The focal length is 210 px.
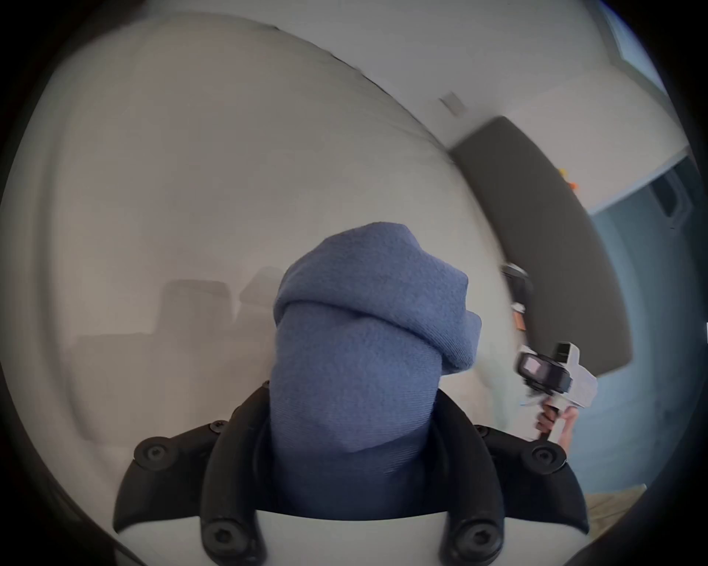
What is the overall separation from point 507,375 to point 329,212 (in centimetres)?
57.3

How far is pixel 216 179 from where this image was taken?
0.482 ft

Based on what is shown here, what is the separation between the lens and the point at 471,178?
3.385 feet

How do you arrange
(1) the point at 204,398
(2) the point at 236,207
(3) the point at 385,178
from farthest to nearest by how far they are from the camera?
(3) the point at 385,178 → (2) the point at 236,207 → (1) the point at 204,398

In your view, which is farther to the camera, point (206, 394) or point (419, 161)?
point (419, 161)

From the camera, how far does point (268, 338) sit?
5.46 inches

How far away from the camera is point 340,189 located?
0.250 m

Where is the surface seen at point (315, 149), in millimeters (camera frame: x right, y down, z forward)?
(-54, -189, 253)

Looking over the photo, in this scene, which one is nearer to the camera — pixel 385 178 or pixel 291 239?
pixel 291 239

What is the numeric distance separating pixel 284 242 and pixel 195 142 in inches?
5.88

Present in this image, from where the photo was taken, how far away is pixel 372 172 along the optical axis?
0.325 meters

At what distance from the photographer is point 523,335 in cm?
67.7

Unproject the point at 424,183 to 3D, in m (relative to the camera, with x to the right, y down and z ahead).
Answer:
(0.179, -0.258, 0.480)

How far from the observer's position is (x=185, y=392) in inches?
3.58

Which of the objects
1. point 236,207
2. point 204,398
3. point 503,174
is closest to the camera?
point 204,398

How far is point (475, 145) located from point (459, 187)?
599 millimetres

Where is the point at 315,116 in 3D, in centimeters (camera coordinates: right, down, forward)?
(-6.9, -29.7, 29.0)

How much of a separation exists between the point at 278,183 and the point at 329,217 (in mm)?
66

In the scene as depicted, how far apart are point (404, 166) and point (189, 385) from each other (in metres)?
0.537

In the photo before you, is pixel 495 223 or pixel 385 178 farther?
pixel 495 223

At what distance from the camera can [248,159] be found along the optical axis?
0.175 m

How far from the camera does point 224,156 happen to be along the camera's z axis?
158 mm

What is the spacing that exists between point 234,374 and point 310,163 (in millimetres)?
245
